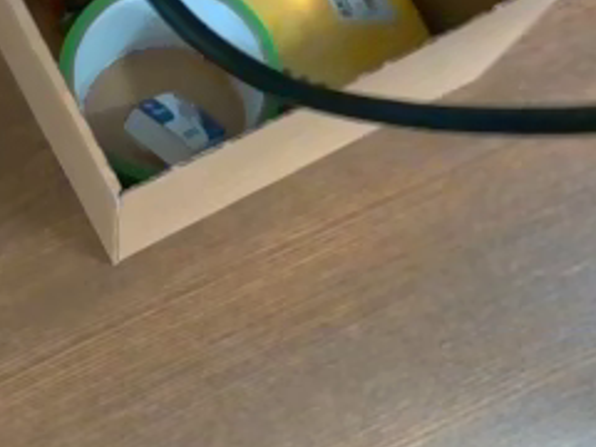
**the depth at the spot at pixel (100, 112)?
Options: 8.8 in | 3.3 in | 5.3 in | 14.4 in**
14.4 in

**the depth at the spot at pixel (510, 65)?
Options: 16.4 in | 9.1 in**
16.4 in

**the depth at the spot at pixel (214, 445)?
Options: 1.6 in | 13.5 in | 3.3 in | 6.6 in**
13.5 in

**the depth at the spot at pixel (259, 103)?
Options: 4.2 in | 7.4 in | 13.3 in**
13.3 in

